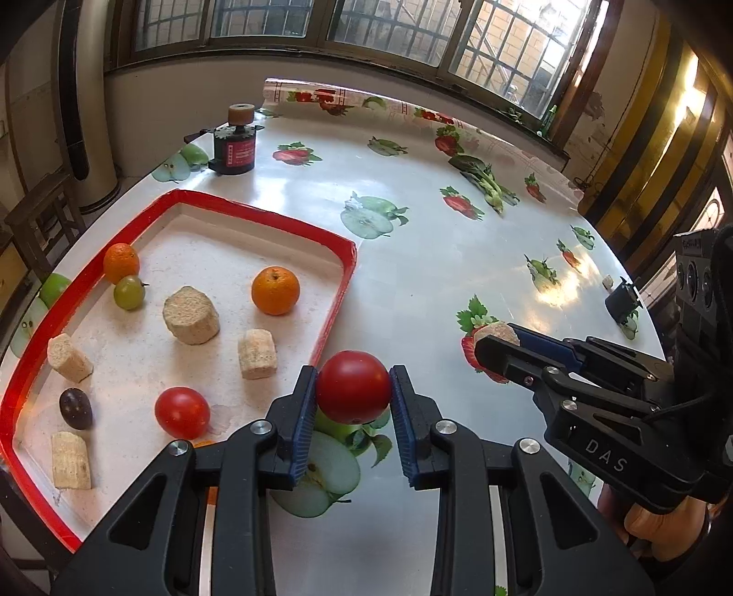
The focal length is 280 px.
### From the camera's view, to catch the green grape at [129, 292] before it topples sideways into the leafy green vegetable at [483, 179], put the support on its right or left side?
right

### If the items were listed from top to bottom as they appear in the image, would the leafy green vegetable at [483, 179] come after the red tomato at [353, 386]?
no

### Suppose wrapping paper unrolled sideways across the frame reached the leafy green vegetable at [483, 179] first and the green grape at [129, 292] second. Which edge, right or left, did it start at?
right

### If this scene were split into depth-ordered layers for compositing, would the layer for the leafy green vegetable at [483, 179] sit below the layer for the green grape at [129, 292]?
yes

